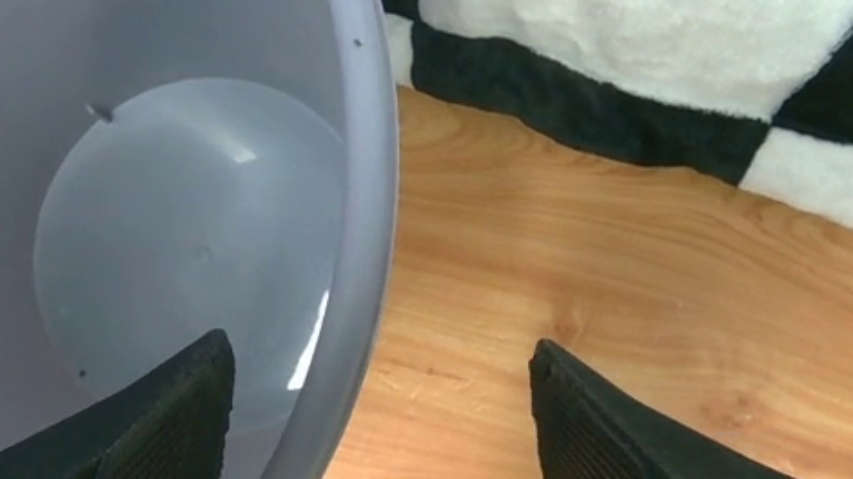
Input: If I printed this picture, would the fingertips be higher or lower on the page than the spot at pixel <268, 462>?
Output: Higher.
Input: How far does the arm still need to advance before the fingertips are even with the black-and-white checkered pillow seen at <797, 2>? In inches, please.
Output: ~5.4 inches.
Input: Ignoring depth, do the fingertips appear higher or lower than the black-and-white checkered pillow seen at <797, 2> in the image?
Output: Lower.
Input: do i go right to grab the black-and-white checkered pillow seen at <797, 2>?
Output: Yes.
